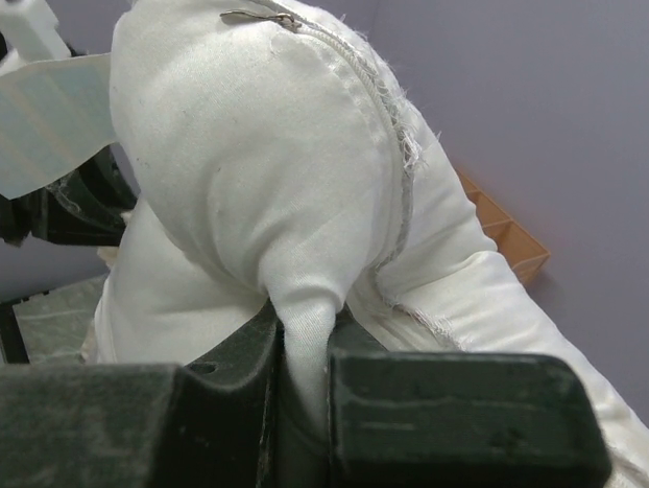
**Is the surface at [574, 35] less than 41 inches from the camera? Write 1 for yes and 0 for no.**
1

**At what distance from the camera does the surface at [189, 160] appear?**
Approx. 4.8 inches

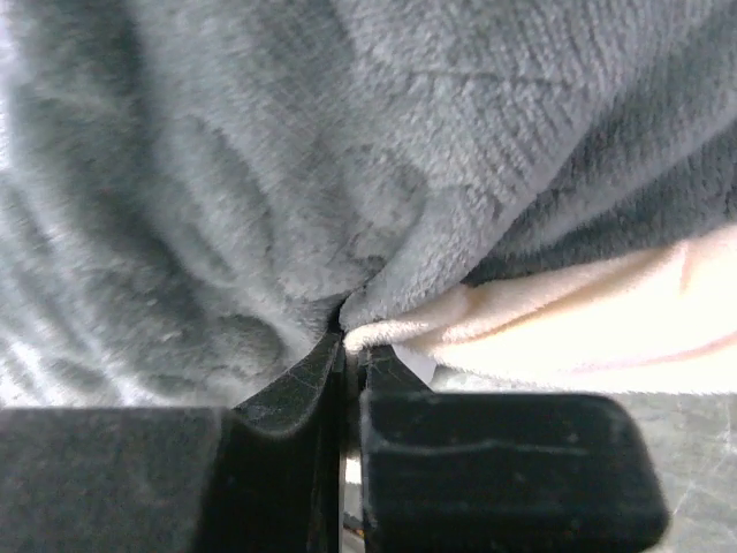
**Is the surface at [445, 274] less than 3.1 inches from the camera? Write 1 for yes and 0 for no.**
0

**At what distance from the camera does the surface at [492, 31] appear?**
Approx. 4.5 inches

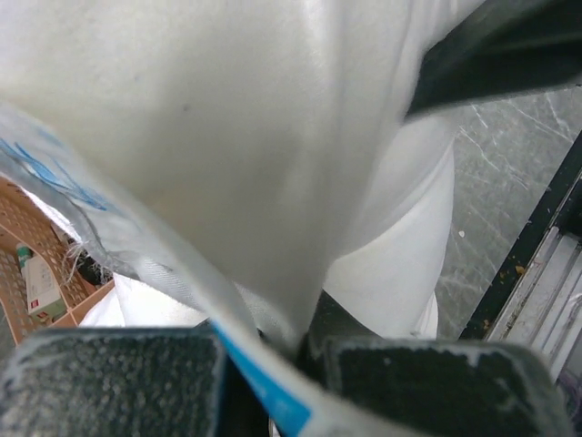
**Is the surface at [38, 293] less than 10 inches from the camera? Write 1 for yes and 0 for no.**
0

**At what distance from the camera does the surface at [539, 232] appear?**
Approx. 22.2 inches

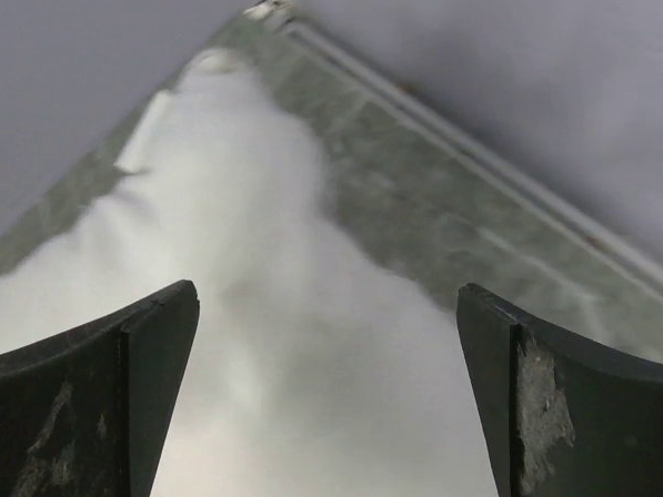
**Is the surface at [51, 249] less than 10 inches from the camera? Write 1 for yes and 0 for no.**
0

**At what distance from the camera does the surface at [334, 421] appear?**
Approx. 13.6 inches

